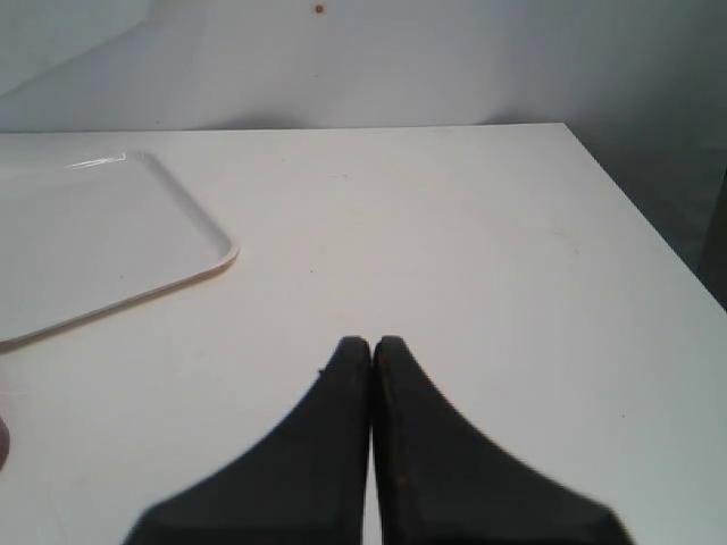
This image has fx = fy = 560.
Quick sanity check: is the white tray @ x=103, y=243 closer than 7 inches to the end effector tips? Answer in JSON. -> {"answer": false}
